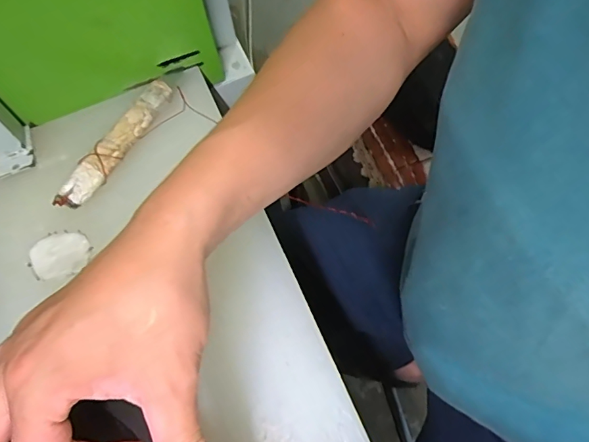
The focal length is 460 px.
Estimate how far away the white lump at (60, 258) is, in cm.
37.3
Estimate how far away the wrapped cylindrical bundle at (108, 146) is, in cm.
41.2
